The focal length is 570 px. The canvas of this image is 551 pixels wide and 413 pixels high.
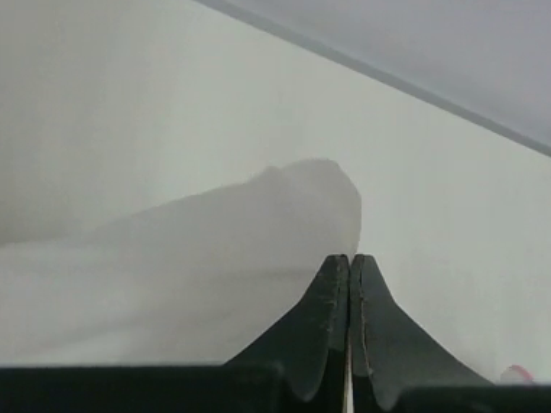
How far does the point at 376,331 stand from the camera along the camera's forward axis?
3.57 inches

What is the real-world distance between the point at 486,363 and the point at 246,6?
1.775 feet

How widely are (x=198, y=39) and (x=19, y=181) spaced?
251mm

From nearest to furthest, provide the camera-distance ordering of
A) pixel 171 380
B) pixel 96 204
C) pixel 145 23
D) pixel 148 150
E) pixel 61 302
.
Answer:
pixel 171 380 → pixel 61 302 → pixel 96 204 → pixel 148 150 → pixel 145 23

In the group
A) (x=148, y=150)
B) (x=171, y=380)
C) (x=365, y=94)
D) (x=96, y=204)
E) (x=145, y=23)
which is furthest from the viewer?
(x=365, y=94)

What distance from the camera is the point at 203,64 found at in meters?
0.635

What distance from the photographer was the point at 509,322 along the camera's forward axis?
29.39 inches

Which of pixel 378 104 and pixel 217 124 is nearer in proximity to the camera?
pixel 217 124

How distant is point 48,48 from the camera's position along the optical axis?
557 millimetres

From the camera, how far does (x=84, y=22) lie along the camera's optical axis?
1.912ft

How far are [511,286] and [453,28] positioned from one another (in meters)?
0.368

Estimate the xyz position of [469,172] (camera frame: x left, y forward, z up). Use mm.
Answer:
(-285, 803, 50)

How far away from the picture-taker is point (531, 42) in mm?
709

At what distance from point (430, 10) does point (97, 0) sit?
37.9cm

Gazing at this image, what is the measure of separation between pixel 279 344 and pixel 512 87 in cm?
82.0

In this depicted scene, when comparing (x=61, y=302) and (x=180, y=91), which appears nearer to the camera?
(x=61, y=302)

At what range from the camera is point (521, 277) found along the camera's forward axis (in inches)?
31.01

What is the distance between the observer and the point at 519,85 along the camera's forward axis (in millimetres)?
796

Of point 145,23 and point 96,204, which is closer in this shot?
point 96,204

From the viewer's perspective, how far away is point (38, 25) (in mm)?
559

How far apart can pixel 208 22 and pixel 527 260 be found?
0.559m

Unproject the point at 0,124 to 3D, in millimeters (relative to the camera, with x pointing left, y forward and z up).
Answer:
(235, 515, 71)

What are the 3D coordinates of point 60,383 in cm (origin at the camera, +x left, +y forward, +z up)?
(1.3, 3.6, -1.1)
